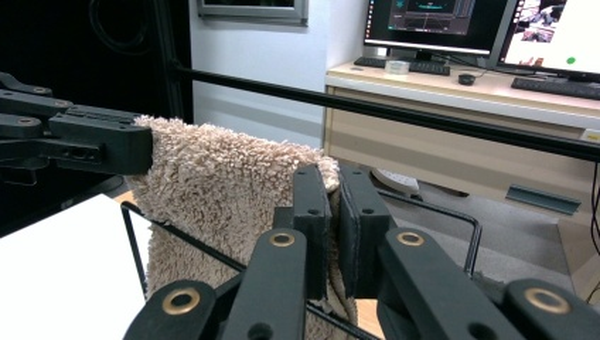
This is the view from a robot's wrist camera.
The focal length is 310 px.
Comparing the spot at x=522, y=268 with the spot at x=535, y=102, the object at greater depth is the spot at x=522, y=268.
The spot at x=457, y=16 has a depth from the camera of 1.39 metres.
Of the spot at x=296, y=150 and the spot at x=130, y=27, the lower depth value goes to the spot at x=296, y=150.
Judging by eye, the spot at x=334, y=118 is 1.49 metres from the camera.
The camera sees the spot at x=312, y=133 at a depth of 1.54 metres.
From the spot at x=522, y=268 to the spot at x=334, y=118 it is 1.08 metres.
